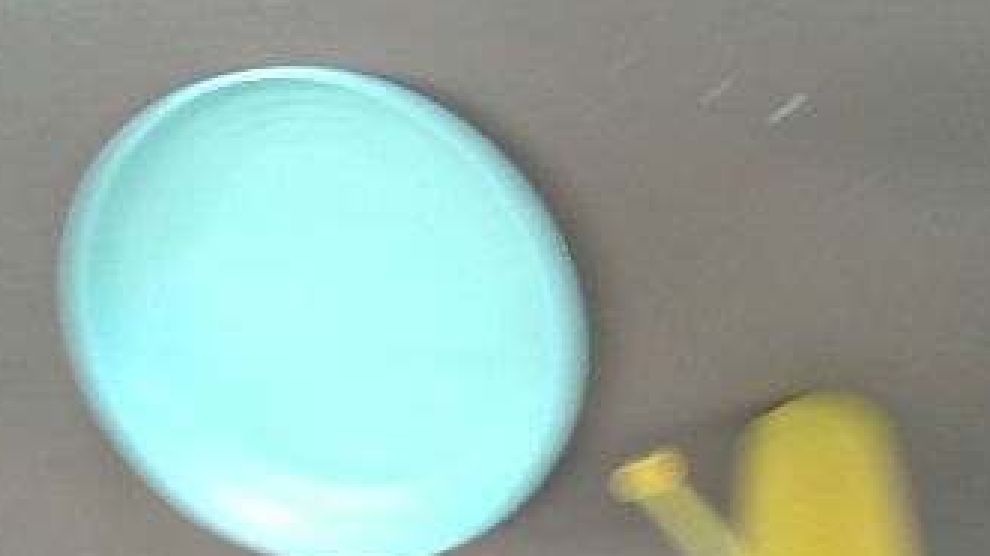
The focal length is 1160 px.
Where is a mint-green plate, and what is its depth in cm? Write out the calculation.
Pixel: (321, 315)
Endpoints: (64, 318), (581, 318)
Size in pixels = 581 - 64 = 517 px
Actual size: about 20.3 cm
Depth = focal length * actual size / size in pixels = 1160 * 20.3 / 517 = 45.5 cm
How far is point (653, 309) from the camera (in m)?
0.42
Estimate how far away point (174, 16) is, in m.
0.42
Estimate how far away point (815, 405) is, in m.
0.41
